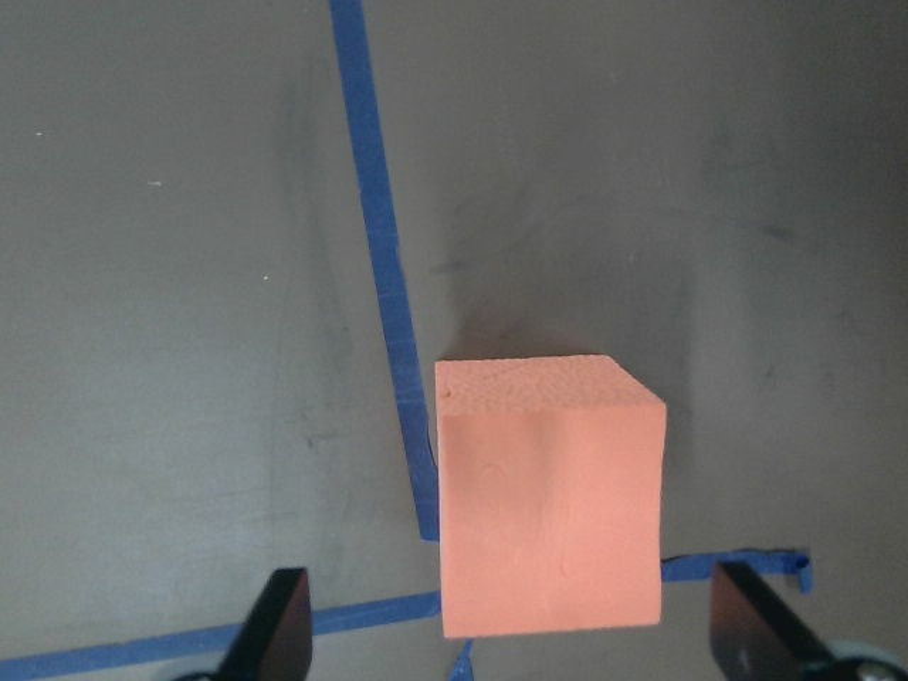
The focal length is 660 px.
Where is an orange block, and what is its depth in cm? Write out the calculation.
Position in the image: (551, 495)
Edges: (438, 499), (661, 493)
Span in pixels = √((661 − 438)² + (499 − 493)²) = 223 px
True span ≈ 5.8 cm
Depth = focal length × true span ÷ span in pixels = 660 × 5.8 ÷ 223 = 17.2 cm
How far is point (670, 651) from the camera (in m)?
0.250
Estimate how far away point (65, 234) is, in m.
0.210
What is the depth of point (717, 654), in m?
0.143
